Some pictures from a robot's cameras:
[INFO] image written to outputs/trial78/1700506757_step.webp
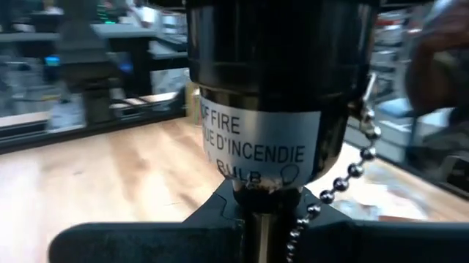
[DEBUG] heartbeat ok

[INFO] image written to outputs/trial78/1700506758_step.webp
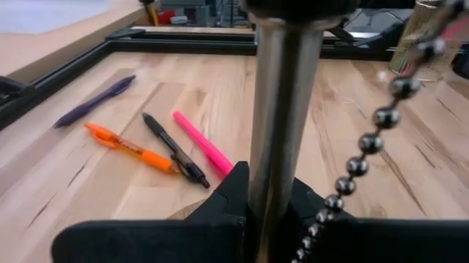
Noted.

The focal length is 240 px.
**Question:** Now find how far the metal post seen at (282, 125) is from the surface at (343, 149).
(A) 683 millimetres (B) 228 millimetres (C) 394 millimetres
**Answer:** (B) 228 millimetres

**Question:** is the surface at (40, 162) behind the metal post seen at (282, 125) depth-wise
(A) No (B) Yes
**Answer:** (B) Yes

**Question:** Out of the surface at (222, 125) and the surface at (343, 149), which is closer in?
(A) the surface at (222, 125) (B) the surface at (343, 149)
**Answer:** (B) the surface at (343, 149)

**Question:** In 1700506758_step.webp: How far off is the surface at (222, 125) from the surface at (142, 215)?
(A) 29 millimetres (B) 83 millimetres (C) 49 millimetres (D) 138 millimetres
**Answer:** (D) 138 millimetres

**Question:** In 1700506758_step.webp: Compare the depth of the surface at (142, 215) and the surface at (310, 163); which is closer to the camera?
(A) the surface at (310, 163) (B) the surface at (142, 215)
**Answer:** (B) the surface at (142, 215)

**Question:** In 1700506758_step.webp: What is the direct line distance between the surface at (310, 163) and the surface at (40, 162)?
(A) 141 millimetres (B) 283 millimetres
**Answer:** (B) 283 millimetres

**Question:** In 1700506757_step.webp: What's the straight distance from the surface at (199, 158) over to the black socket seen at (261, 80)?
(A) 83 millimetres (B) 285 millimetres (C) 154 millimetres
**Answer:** (B) 285 millimetres

